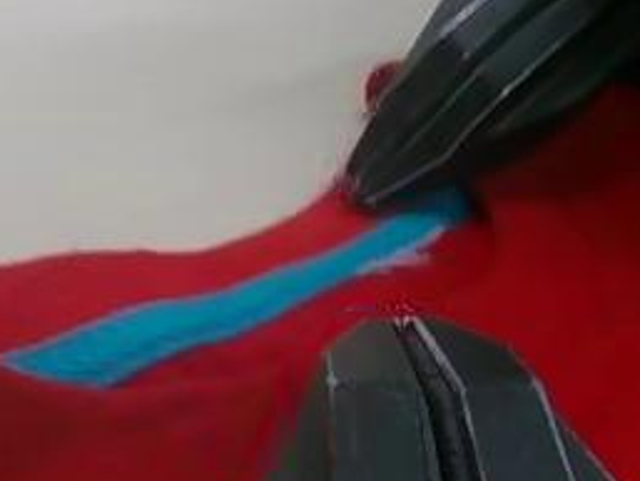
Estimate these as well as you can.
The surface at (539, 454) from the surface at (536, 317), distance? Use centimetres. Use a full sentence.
Between the surface at (539, 454) and the surface at (536, 317), the distance is 7.9 cm.
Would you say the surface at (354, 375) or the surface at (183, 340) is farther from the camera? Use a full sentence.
Looking at the surface at (354, 375) and the surface at (183, 340), the one further back is the surface at (183, 340).
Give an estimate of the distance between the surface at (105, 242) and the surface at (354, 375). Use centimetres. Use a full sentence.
Going straight from the surface at (105, 242) to the surface at (354, 375) covers 10.4 cm.
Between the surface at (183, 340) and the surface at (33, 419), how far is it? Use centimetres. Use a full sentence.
The Euclidean distance from the surface at (33, 419) to the surface at (183, 340) measures 2.5 cm.
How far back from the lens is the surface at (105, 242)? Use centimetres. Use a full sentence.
The surface at (105, 242) lies at roughly 17.1 cm from the camera.
